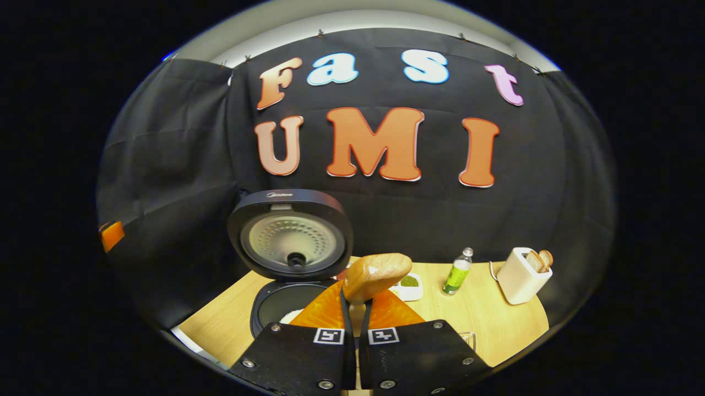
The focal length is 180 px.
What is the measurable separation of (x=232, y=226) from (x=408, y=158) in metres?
0.619

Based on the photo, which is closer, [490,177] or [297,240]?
[297,240]

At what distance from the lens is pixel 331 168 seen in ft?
2.391

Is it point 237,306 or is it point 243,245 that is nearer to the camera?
point 243,245

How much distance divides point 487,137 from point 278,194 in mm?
761

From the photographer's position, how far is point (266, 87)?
2.274 feet

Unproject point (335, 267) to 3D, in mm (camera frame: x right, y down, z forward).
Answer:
(-39, 161, 362)

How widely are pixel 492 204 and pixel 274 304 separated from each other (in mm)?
860

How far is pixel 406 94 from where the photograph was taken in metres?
0.547

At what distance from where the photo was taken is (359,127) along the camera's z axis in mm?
639

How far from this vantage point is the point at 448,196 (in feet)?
2.084

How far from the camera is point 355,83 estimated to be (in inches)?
22.78

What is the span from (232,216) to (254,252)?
121mm

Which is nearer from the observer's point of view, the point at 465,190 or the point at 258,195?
the point at 258,195

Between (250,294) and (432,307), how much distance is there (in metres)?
0.651

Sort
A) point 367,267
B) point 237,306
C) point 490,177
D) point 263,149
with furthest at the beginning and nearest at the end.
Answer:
point 263,149 > point 490,177 > point 237,306 > point 367,267

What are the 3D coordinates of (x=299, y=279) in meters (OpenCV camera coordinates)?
(-0.124, 0.203, 0.358)

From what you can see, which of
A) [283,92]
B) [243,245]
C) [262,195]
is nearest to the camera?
[262,195]

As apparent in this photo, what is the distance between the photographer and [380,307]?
9.5 centimetres

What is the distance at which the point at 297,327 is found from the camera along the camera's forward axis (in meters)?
0.065

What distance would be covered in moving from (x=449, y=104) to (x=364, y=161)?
0.456 metres

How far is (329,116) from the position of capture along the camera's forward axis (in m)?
0.653

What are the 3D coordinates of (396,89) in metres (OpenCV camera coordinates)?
(0.173, -0.512, 0.548)
